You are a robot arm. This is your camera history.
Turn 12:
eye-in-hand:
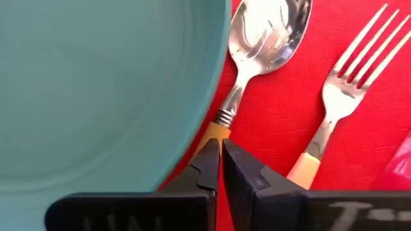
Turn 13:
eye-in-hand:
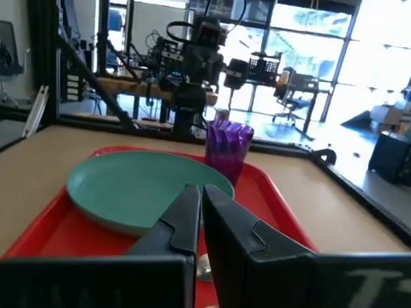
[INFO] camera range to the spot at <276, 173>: 69.8 cm
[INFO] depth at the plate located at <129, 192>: 46.2 cm
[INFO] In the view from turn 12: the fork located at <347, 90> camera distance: 12.6 cm
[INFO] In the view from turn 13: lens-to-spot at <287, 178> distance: 68.0 cm
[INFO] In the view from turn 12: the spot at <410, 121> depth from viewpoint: 12.6 cm
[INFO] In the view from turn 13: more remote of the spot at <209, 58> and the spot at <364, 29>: the spot at <364, 29>
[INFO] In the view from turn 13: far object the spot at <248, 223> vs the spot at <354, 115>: the spot at <354, 115>
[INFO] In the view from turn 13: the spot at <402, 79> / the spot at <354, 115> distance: 89.7 cm
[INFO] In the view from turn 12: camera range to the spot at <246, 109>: 13.1 cm
